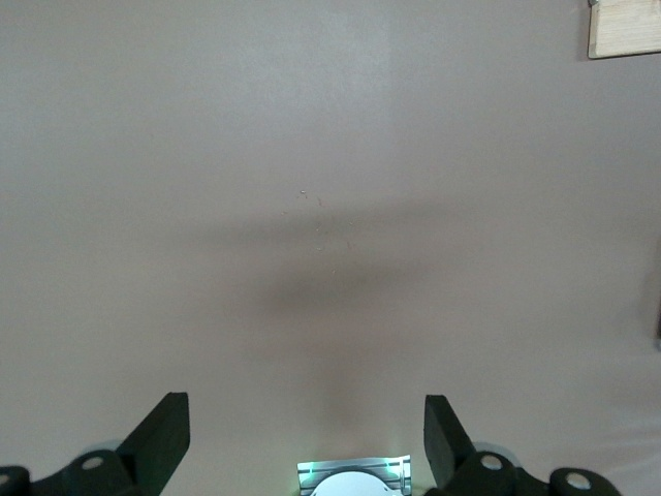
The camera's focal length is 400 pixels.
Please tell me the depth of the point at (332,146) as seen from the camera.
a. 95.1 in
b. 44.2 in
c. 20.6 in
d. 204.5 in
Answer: c.
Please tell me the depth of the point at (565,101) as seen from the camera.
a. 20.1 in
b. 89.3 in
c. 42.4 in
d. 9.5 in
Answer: a.
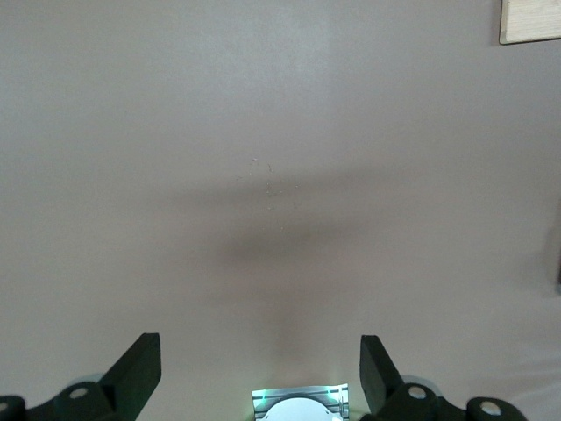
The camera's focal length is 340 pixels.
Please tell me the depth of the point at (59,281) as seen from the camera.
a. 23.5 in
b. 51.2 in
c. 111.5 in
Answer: a.
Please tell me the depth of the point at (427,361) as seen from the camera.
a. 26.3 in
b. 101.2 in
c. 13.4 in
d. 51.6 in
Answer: a.
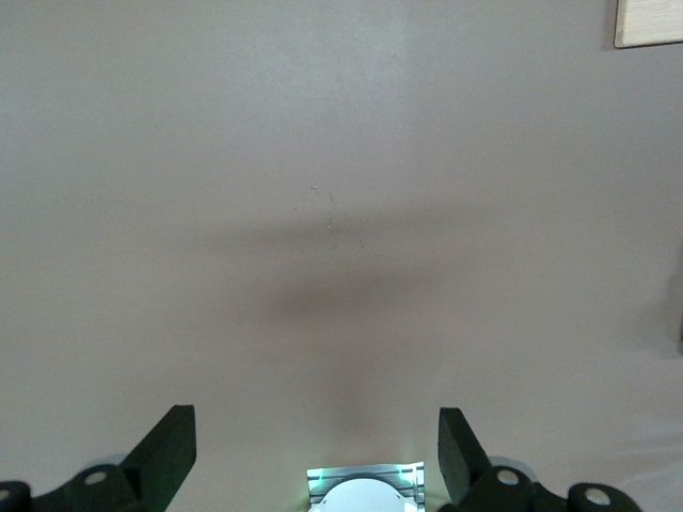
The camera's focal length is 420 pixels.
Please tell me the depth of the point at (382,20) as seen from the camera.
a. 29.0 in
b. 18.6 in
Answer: b.
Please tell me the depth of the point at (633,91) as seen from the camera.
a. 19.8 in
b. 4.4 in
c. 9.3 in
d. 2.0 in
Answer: a.
